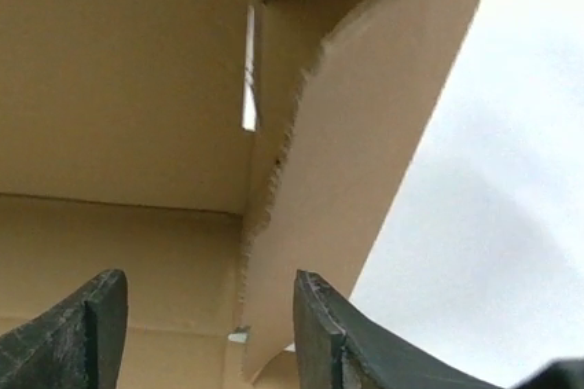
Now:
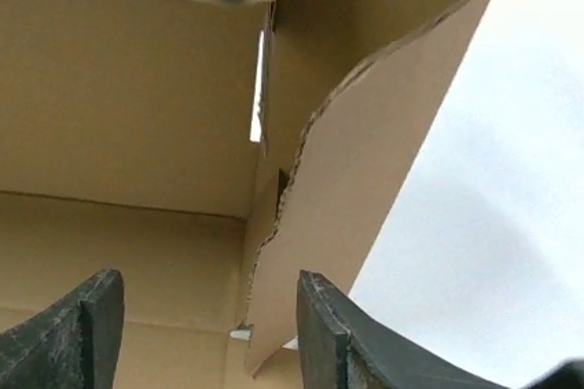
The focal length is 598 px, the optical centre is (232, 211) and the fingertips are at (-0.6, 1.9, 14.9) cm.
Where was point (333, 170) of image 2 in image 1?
[330, 148]
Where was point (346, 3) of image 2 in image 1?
out of view
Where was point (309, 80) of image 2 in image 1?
[307, 57]
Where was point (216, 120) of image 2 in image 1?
[205, 104]
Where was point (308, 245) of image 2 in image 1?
[305, 238]
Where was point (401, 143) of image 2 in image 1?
[411, 119]
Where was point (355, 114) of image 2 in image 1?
[352, 76]
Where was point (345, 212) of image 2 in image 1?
[348, 199]
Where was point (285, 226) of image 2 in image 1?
[278, 213]
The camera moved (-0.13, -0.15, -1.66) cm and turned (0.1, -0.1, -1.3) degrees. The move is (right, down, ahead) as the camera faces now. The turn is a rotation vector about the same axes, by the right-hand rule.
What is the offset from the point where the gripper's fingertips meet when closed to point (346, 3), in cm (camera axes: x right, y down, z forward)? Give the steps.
Same point in image 1: out of view, so can't triangulate
Depth ≈ 17.2 cm
Right of the camera = (x − centre x) × depth ÷ focal length = (346 − 232) × 17.2 ÷ 598 = 3.3 cm
Down from the camera = (y − centre y) × depth ÷ focal length = (3 − 211) × 17.2 ÷ 598 = -6.0 cm
From the fingertips = (right, down, depth) − fingertips = (3.3, -6.0, 17.2) − (-0.6, 1.9, 14.9) = (3.9, -7.9, 2.3) cm
If I closed now, would that point be between the fingertips? no
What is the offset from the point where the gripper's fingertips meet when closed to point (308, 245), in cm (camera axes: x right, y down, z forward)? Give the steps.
Same point in image 1: (305, 238)
Lens distortion: small
Without the rotation = (305, 238) rotated by (-0.1, 0.1, 1.3) degrees = (305, 241)
Shift in y = 241 − 245 = -4 px, too small to triangulate
Depth ≈ 17.5 cm
Right of the camera = (x − centre x) × depth ÷ focal length = (308 − 232) × 17.5 ÷ 598 = 2.2 cm
Down from the camera = (y − centre y) × depth ÷ focal length = (245 − 211) × 17.5 ÷ 598 = 1.0 cm
From the fingertips = (right, down, depth) − fingertips = (2.2, 1.0, 17.5) − (-0.6, 1.9, 14.9) = (2.8, -0.9, 2.6) cm
If I closed now, would that point be between the fingertips? no
